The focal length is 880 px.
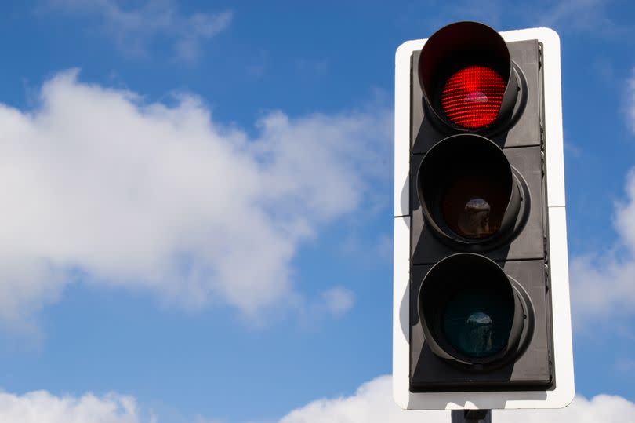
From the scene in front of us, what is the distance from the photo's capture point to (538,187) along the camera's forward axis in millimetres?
3678

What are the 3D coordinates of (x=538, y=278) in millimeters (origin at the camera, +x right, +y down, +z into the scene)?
(884, 266, 3533)

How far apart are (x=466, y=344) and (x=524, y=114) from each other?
1038 mm

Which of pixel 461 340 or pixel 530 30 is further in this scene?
pixel 530 30

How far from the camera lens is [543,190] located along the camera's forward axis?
12.1ft

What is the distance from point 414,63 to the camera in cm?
426

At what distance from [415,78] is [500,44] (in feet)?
1.62

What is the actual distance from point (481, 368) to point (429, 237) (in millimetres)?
589

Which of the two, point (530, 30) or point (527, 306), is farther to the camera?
point (530, 30)

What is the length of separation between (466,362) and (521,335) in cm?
24

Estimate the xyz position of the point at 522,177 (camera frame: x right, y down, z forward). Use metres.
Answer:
(0.86, -0.14, 3.70)

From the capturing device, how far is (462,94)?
391 centimetres

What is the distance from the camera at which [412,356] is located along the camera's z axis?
3641mm

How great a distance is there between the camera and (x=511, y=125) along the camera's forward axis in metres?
3.82

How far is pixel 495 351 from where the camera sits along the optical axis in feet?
11.4

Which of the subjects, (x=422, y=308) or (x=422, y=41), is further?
(x=422, y=41)

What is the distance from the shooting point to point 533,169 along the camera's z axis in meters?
3.72

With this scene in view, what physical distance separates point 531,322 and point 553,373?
22 cm

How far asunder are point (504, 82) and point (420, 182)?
660 mm

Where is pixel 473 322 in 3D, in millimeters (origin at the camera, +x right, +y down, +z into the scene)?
(626, 446, 3543)

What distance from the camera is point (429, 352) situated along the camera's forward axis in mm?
3602
